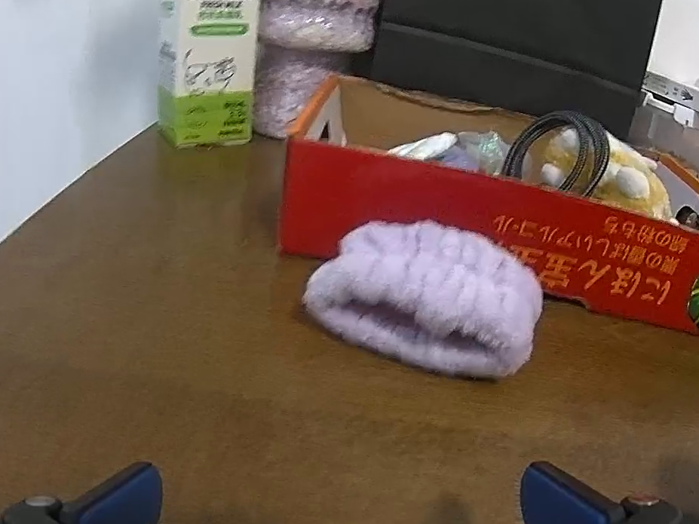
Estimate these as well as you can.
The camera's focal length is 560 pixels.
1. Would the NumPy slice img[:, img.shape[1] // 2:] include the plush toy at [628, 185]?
yes
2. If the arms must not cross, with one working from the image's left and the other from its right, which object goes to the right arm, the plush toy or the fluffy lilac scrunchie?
the plush toy
